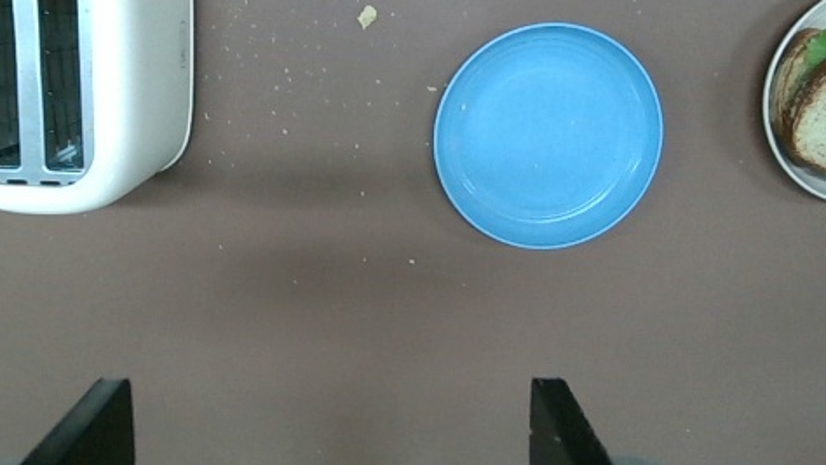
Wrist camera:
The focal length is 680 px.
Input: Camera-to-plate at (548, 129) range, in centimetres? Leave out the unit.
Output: 60.0
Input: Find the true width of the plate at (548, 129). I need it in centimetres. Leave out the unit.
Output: 19.9
